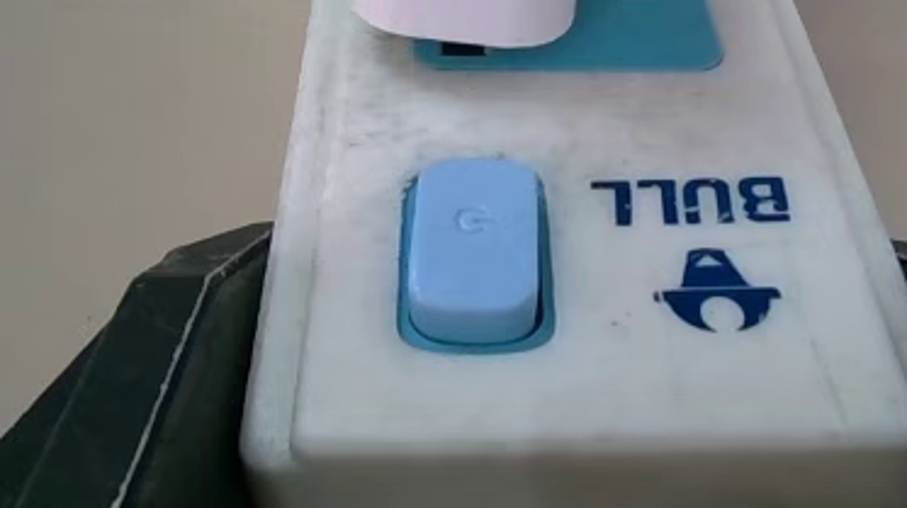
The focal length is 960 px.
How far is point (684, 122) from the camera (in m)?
0.10
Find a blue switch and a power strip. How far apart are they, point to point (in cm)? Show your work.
Blue switch: at (470, 268), depth ≈ 7.9 cm
Power strip: at (730, 399), depth ≈ 7.5 cm
Difference in the image plane ≈ 2.3 cm
Depth difference = 7.9 - 7.5 = 0.4 cm
Distance = √(difference in the image plane² + depth difference²) = √(2.3² + 0.4²) = 2.3 cm
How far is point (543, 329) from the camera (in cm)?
7.9
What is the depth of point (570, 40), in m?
0.10
